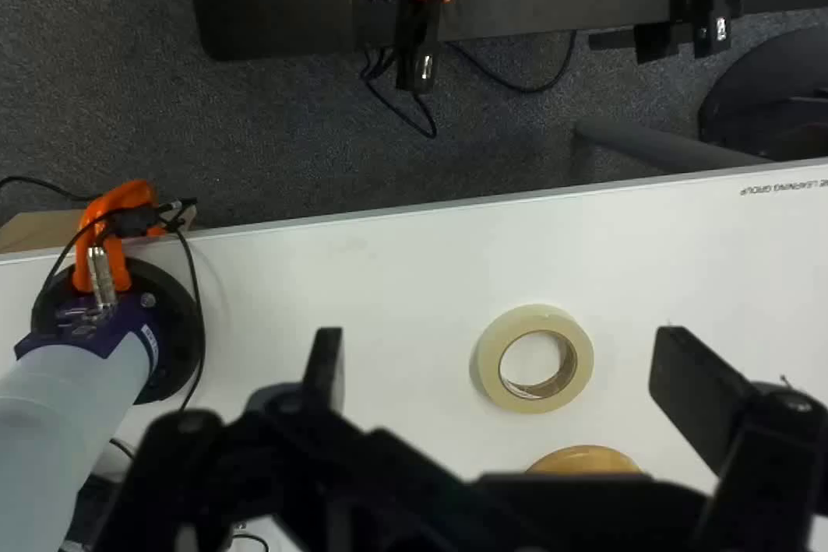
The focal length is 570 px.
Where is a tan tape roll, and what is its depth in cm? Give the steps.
Pixel: (530, 399)
Opposite edges: (492, 401), (573, 320)
Apparent size = sqrt((573 - 492)^2 + (401 - 320)^2) = 115 px
True size ≈ 11.7 cm
Distance = focal length * true size / apparent size = 570 * 11.7 / 115 = 58.0 cm
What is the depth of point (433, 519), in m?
0.078
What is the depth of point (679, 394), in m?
0.144
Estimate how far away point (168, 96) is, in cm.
129.2
